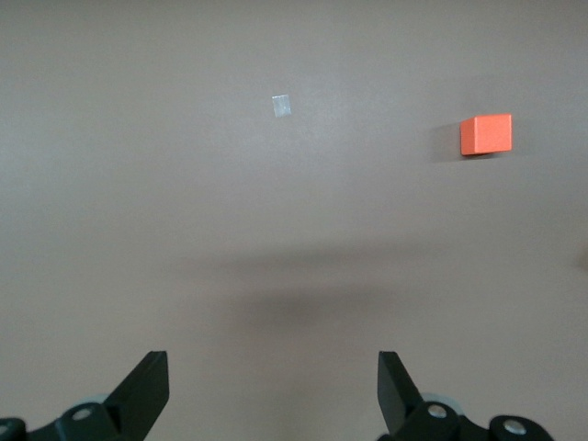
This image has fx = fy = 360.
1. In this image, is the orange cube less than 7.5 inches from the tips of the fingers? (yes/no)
No.
